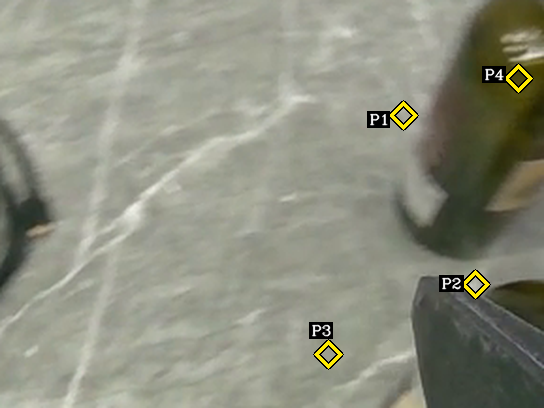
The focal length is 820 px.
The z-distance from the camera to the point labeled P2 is 52.8 centimetres.
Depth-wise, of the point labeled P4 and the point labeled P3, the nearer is the point labeled P4.
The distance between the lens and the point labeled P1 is 57.5 centimetres.
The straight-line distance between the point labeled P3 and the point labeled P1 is 17.8 centimetres.
